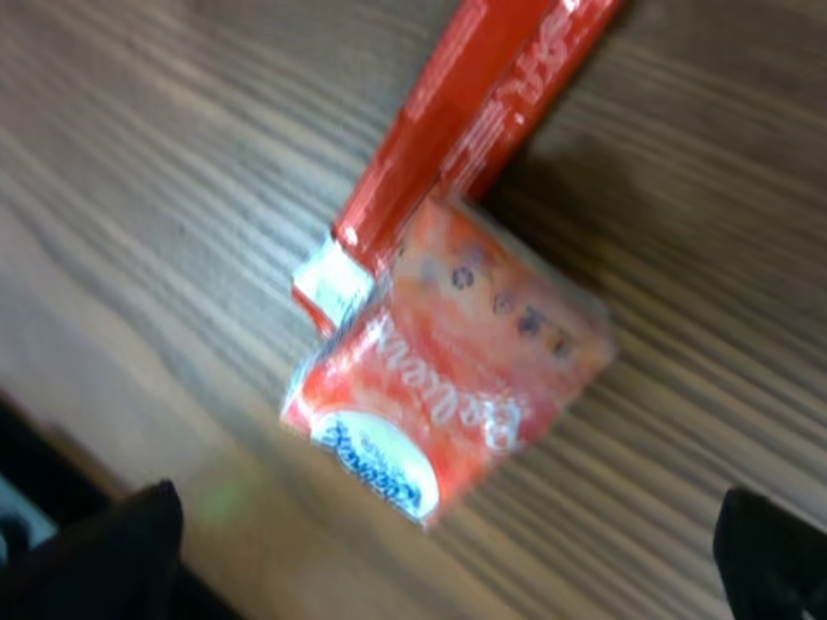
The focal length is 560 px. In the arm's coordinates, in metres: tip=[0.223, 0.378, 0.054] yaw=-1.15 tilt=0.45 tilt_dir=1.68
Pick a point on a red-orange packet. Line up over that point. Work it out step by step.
Red-orange packet: at (443, 379)
Going straight down, the gripper lands at: (508, 431)
Error right in the picture ≈ -0.014 m
Error up in the picture ≈ 0.011 m
Picture right, in the arm's axes = (cos(yaw), sin(yaw)) = (cos(-1.15), sin(-1.15)) = (0.408, -0.913)
Picture up, in the arm's axes = (-sin(yaw), cos(yaw)) = (0.913, 0.408)
Move = error right × picture right + error up × picture up = -0.014 × (0.408, -0.913) + 0.011 × (0.913, 0.408) = (0.004, 0.017) m
Goal = tip + move = (0.223, 0.378) + (0.004, 0.017) = (0.227, 0.395) m
Distance to move = √(0.004² + 0.017²) = 0.017 m
Already lined up (within 0.02 m)? 0.017 < 0.02, so yes
